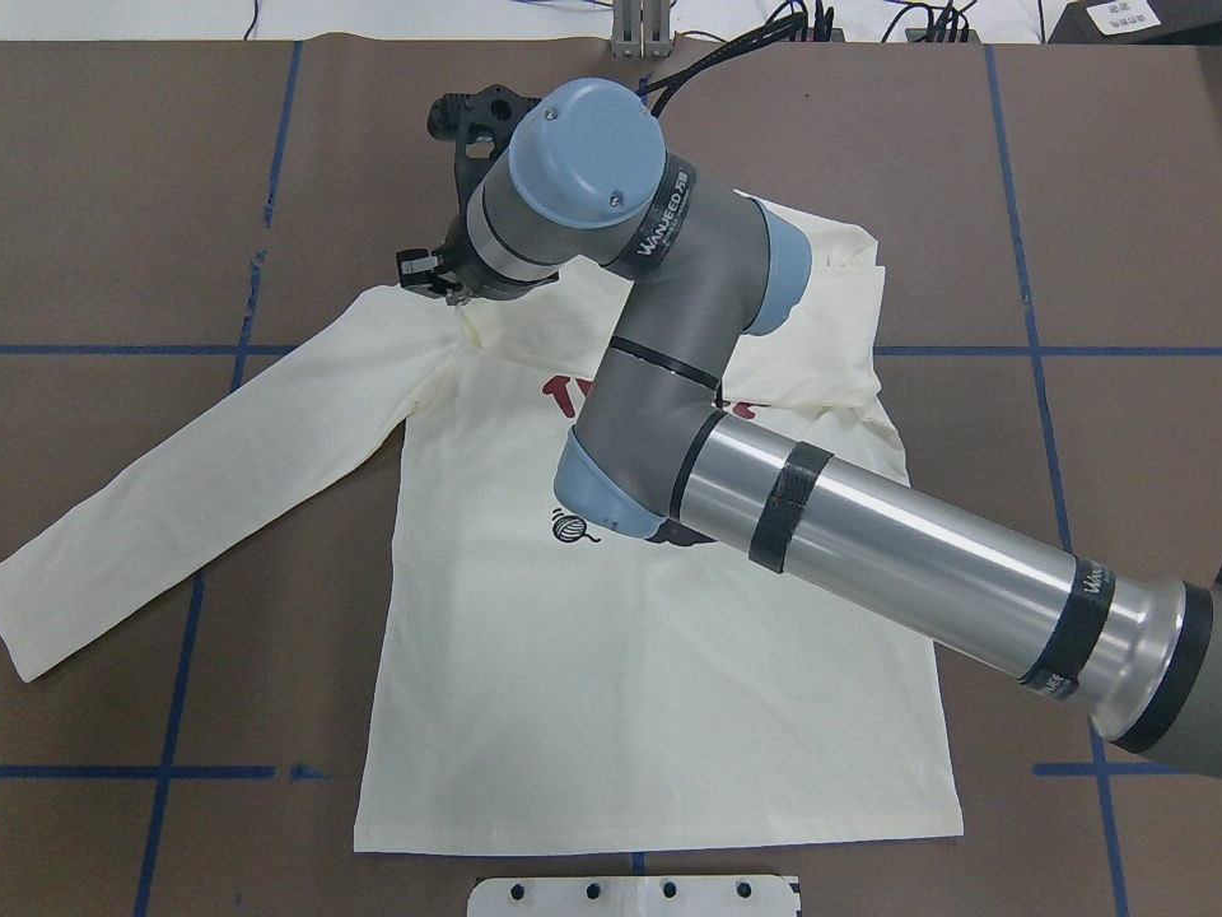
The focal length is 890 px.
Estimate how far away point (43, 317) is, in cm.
90.3
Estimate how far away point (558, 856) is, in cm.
73.4
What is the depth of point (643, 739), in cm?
76.6
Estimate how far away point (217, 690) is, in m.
0.779
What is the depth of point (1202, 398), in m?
0.891
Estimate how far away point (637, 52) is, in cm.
102.0
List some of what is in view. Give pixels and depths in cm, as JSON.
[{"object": "black power adapter", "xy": [1085, 22], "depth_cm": 112.5}, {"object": "aluminium frame post", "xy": [640, 29], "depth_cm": 99.3}]
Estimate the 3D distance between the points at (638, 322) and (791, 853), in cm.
47.0
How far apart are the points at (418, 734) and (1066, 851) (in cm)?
55.2
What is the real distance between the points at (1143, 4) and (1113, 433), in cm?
63.2
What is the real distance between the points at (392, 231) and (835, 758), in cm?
68.5
